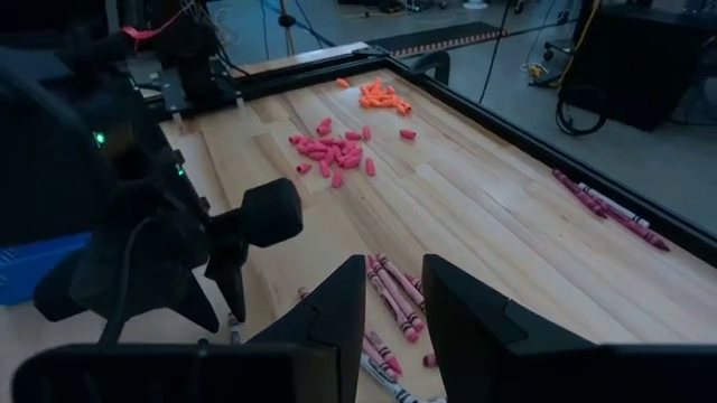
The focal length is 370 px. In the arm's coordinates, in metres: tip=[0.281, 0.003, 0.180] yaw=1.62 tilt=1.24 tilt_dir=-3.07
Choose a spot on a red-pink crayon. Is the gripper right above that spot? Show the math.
Red-pink crayon: pixel (376, 268)
Going straight down, the gripper lands: below the picture
Error right in the picture ≈ -0.006 m
Error up in the picture ≈ 0.158 m
Picture right, in the arm's axes = (cos(yaw), sin(yaw)) = (cos(1.62), sin(1.62)) = (-0.049, 0.999)
Picture up, in the arm's axes = (-sin(yaw), cos(yaw)) = (-0.999, -0.049)
Move = error right * picture right + error up * picture up = -0.006 * (-0.049, 0.999) + 0.158 * (-0.999, -0.049) = (-0.158, -0.014) m
Target = tip + move = (0.281, 0.003) + (-0.158, -0.014) = (0.123, -0.011) m
Length of the move = sqrt((-0.158)^2 + (-0.014)^2) = 0.159 m
Lined up (within 0.02 m)? 0.159 >= 0.02, so no
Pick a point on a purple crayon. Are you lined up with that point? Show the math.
Purple crayon: pixel (594, 205)
Going straight down, the gripper lands: below the picture
Error right in the picture ≈ 0.241 m
Error up in the picture ≈ 0.241 m
Picture right, in the arm's axes = (cos(yaw), sin(yaw)) = (cos(1.62), sin(1.62)) = (-0.049, 0.999)
Picture up, in the arm's axes = (-sin(yaw), cos(yaw)) = (-0.999, -0.049)
Move = error right * picture right + error up * picture up = 0.241 * (-0.049, 0.999) + 0.241 * (-0.999, -0.049) = (-0.253, 0.229) m
Target = tip + move = (0.281, 0.003) + (-0.253, 0.229) = (0.028, 0.232) m
Length of the move = sqrt((-0.253)^2 + 0.229^2) = 0.341 m
Lined up (within 0.02 m)? 0.341 >= 0.02, so no
